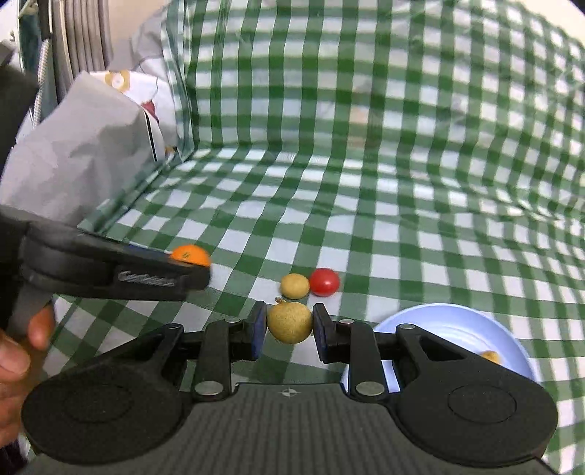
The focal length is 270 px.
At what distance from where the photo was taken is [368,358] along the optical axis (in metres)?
0.071

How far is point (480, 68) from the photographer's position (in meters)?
0.328

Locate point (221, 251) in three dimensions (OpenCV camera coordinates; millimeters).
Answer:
(-82, 9, 324)

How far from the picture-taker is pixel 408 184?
41.7 cm

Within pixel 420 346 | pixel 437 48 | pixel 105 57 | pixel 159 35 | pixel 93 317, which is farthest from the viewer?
pixel 105 57

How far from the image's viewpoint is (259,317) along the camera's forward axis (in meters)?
0.115

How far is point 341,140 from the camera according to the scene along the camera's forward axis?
474 mm

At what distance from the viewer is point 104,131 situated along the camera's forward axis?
33.0 centimetres

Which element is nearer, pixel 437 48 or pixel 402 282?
pixel 402 282

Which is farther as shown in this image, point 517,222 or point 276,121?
point 276,121

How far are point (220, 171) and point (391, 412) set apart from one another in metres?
0.468

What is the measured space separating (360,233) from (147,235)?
283 millimetres

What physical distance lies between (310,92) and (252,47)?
0.144 metres

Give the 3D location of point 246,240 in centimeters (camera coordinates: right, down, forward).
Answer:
(-5.3, -0.5, 33.8)

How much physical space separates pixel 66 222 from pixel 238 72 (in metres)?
0.397

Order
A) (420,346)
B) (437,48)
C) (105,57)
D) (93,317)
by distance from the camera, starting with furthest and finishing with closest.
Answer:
1. (105,57)
2. (437,48)
3. (93,317)
4. (420,346)

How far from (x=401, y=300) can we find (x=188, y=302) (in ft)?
0.733

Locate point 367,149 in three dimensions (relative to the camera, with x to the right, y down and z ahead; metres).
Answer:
(0.144, -0.177, 0.471)

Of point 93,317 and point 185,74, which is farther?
point 185,74

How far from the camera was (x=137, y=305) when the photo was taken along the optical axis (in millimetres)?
259

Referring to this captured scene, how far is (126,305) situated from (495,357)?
37.8 centimetres

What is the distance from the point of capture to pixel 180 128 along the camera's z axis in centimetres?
47.8

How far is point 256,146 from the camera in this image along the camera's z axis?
0.517m
